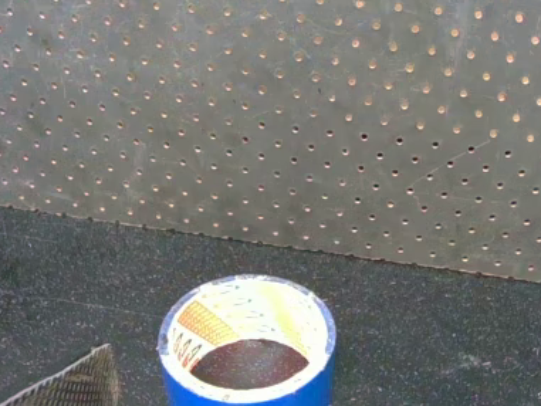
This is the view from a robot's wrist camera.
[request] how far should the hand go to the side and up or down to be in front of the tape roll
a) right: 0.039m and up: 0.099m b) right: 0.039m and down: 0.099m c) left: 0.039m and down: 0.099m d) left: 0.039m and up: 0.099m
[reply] c
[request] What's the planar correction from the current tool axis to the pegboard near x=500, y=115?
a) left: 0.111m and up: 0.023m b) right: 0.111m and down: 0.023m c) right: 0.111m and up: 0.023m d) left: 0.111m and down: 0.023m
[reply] b
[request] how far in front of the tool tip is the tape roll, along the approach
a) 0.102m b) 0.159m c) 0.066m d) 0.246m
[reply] c
